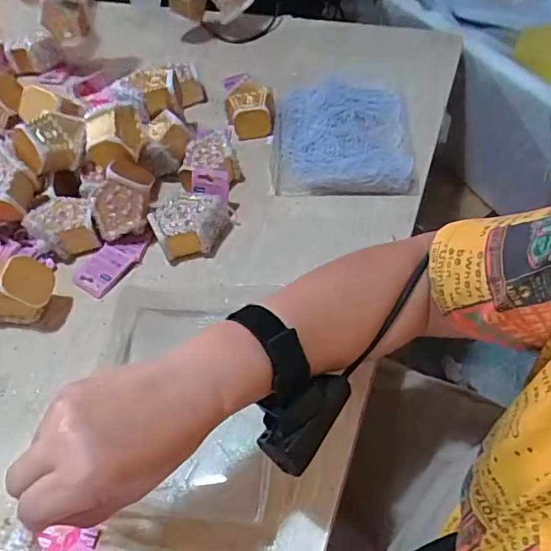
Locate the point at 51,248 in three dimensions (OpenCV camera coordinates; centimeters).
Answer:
(-25.4, -3.0, 56.9)

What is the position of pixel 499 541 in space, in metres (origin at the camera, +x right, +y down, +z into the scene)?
(0.137, 0.162, 0.307)

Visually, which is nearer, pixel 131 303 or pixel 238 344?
pixel 238 344

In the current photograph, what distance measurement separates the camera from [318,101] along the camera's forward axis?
70.5 cm

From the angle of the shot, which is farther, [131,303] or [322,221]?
[322,221]

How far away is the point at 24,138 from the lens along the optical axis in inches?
22.13

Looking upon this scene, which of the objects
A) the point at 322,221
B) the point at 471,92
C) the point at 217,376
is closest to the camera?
the point at 217,376

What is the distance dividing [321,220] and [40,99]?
0.376 metres

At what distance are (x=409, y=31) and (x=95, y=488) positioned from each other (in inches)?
32.26

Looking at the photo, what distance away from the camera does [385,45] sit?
0.808 metres

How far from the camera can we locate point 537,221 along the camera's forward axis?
31.7cm

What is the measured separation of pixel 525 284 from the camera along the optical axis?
30.7cm

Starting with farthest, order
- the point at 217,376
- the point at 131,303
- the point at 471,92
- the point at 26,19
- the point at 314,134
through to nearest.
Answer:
the point at 26,19
the point at 471,92
the point at 314,134
the point at 131,303
the point at 217,376

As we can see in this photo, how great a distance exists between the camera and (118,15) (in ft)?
3.013

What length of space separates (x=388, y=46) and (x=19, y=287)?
2.158ft

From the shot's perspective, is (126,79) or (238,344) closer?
(238,344)

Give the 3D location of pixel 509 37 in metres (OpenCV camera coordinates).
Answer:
(0.376, -0.381, 0.805)

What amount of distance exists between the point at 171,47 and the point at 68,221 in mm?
461

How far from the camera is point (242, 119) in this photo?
0.680 metres

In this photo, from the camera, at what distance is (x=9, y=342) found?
20.73 inches

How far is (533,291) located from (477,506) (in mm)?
158

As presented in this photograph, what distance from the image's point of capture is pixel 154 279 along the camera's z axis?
1.848ft

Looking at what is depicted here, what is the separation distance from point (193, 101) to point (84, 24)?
0.223 meters
